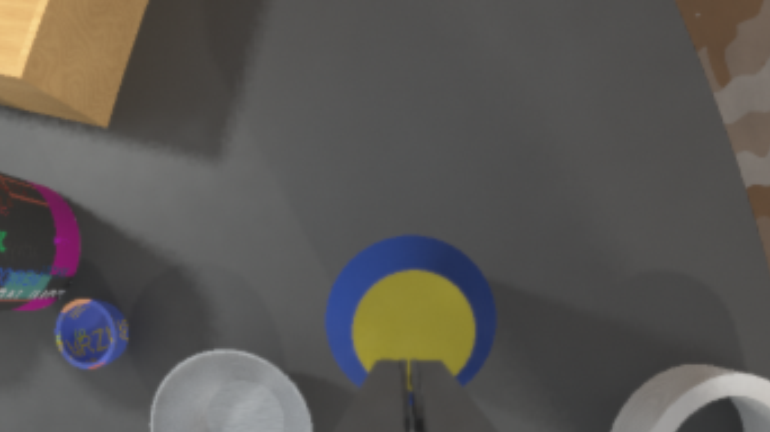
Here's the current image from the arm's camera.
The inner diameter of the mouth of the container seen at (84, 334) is 32 mm.
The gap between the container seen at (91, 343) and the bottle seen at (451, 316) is 124 mm.
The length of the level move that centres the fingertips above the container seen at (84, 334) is 168 mm.
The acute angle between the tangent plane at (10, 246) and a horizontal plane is 90°.
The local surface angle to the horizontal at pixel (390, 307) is 0°.
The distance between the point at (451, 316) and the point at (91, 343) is 250 mm.
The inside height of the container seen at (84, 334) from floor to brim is 15 mm.
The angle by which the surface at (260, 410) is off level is 0°.
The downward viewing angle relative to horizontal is 83°.
